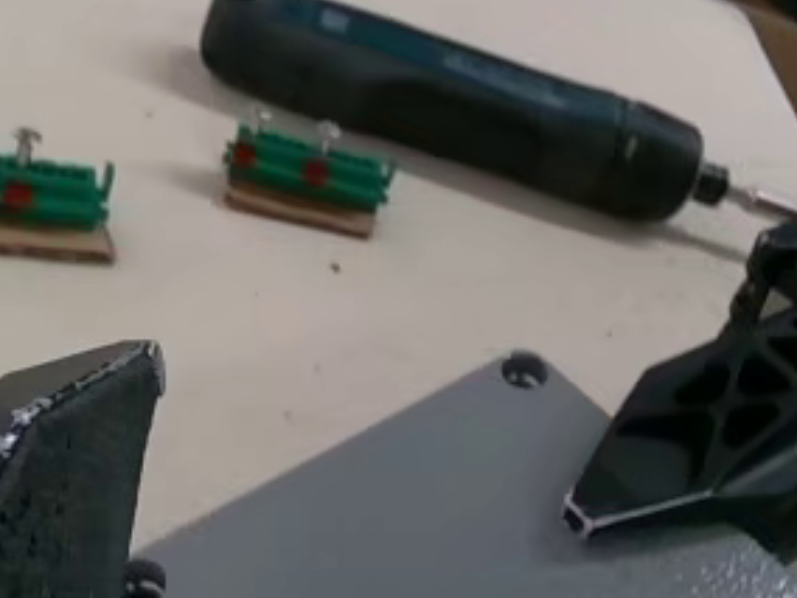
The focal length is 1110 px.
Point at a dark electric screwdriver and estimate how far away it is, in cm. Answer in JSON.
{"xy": [312, 54], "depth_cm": 34.6}
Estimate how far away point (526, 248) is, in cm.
35.0
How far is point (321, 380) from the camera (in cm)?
26.6
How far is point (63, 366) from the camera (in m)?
0.087
